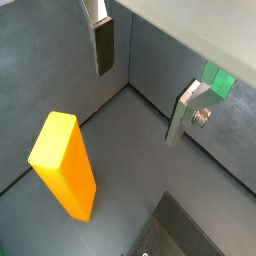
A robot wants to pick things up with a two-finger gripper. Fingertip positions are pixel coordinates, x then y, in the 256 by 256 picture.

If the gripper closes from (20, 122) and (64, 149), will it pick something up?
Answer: No

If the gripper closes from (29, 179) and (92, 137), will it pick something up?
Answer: Yes

